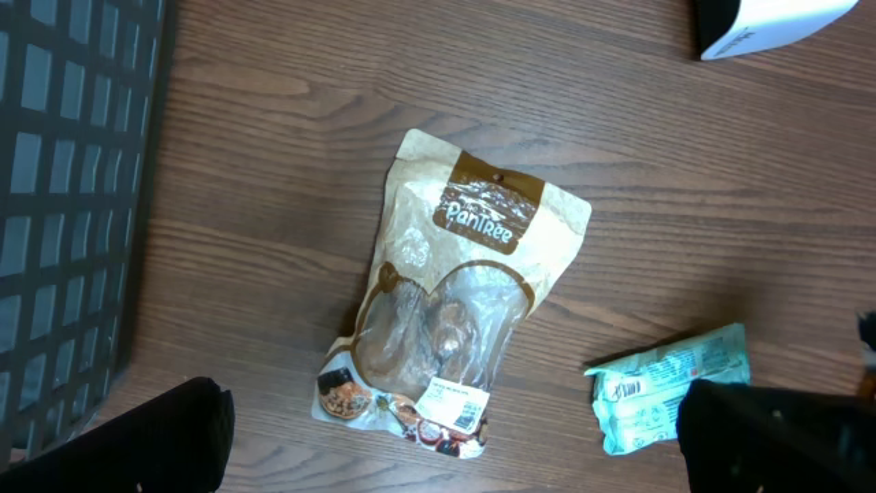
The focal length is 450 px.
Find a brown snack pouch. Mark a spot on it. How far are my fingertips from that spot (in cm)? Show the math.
Where the fingertips would meet: pixel (435, 405), depth ≈ 9.5 cm
Brown snack pouch: pixel (482, 226), depth ≈ 33.3 cm
Ahead = object depth − fingertip depth = 33.3 − 9.5 = 23.8 cm
Right of the fingertips ≈ 3.3 cm
Down from the fingertips ≈ -4.9 cm
Total distance = √(ahead² + right² + down²) = √(23.8² + 3.3² + (-4.9)²) = 24.5 cm
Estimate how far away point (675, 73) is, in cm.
35.2
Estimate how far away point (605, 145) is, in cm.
35.3
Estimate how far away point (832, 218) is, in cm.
37.5
